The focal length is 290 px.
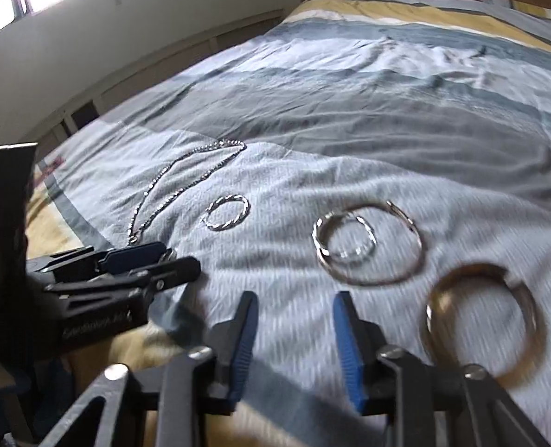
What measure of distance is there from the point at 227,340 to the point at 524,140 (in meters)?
0.332

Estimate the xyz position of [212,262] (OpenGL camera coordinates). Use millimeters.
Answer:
(-44, -27, -195)

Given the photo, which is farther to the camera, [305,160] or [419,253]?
[305,160]

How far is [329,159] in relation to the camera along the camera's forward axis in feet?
0.808

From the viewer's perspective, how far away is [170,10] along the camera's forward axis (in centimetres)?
111.9

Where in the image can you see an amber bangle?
[532, 320]

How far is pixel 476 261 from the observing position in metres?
0.137

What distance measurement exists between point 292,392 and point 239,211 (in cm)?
14.3

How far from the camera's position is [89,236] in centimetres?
25.9

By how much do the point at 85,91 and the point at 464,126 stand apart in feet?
4.675

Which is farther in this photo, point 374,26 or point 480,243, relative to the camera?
point 374,26

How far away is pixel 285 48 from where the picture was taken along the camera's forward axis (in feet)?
2.221

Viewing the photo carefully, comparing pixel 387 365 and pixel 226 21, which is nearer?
pixel 387 365

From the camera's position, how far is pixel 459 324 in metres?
0.120

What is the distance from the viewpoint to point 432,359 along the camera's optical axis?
0.369 ft

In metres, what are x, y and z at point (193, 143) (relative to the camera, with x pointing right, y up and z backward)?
(-0.105, 0.101, -0.342)

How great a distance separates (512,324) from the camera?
0.353 ft

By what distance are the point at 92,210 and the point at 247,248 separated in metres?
0.230
